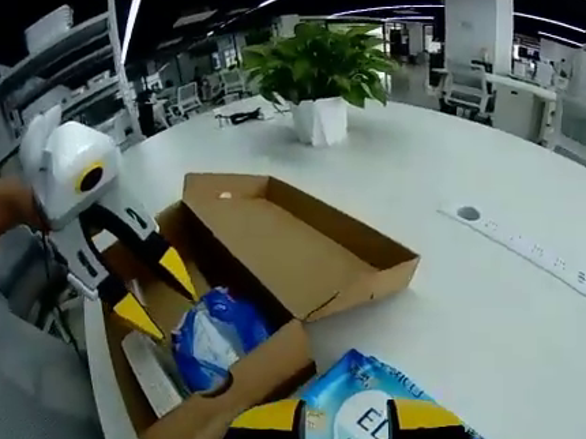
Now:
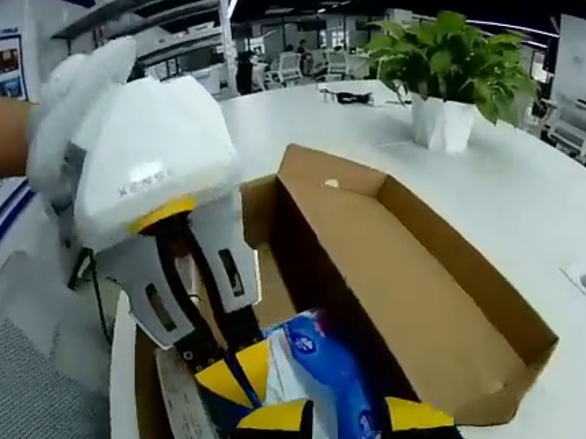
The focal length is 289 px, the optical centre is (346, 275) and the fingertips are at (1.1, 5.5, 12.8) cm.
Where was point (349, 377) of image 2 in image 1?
[251, 318]
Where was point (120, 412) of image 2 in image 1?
[106, 403]
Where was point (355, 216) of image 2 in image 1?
[247, 215]
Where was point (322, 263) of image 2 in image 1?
[225, 255]
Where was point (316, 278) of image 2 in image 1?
[223, 264]
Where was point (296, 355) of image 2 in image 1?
[214, 314]
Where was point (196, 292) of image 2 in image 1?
[144, 303]
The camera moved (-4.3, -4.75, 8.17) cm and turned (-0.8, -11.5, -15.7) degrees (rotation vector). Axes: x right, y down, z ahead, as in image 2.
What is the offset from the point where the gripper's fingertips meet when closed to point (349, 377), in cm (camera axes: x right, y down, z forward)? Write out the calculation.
Match in image 1: (251, 318)
Lens distortion: small
Corrected for the turn = (251, 318) rotated by (0.8, 11.5, 15.7) degrees = (304, 294)
Shift in y = 294 − 377 = -83 px
Pixels from centre = 294 − 275 = 19 px
Depth = (focal length × move down − pixels from centre × move ahead) / shift = (289 × (-4.75) − 19 × 8.17) / (-83) = (-1372.75 − 155.23) / (-83) = -1527.98 / (-83) = 18.4 cm
Right of the camera ≈ 0.2 cm
Down from the camera ≈ 6.7 cm
From the fingertips = (right, down, depth) − fingertips = (0.2, 6.7, 18.4) − (1.1, 5.5, 12.8) = (-0.9, 1.2, 5.6) cm
Between the fingers? no
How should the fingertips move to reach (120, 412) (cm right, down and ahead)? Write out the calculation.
Match in image 1: (106, 403)
Lens distortion: too large to triangulate
Depth ≈ 19.5 cm
Right of the camera ≈ -22.4 cm
Down from the camera ≈ 13.6 cm
From the fingertips = (right, down, depth) − fingertips = (-22.4, 13.6, 19.5) − (1.1, 5.5, 12.8) = (-23.5, 8.1, 6.7) cm
Between the fingers? no
